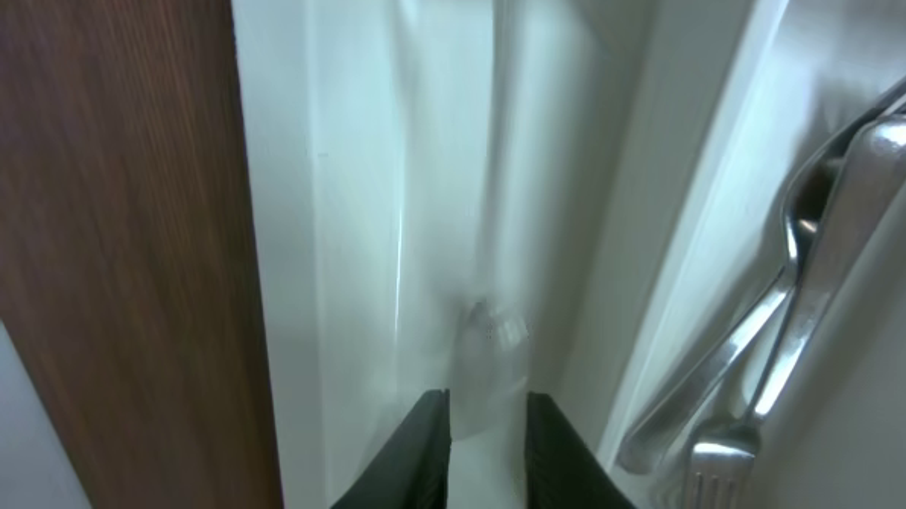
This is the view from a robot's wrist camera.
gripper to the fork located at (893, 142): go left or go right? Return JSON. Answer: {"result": "right"}
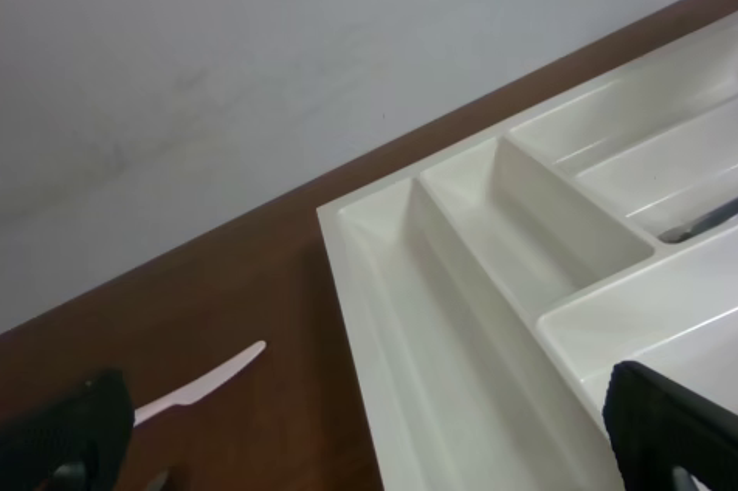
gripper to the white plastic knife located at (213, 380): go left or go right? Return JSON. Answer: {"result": "left"}
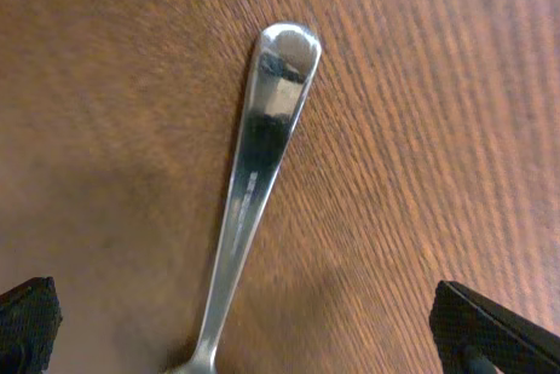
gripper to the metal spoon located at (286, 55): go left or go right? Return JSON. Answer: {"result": "right"}
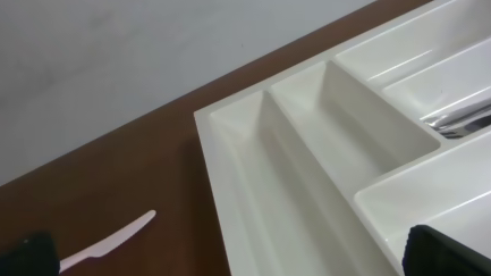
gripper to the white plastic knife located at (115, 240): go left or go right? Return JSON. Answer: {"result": "left"}
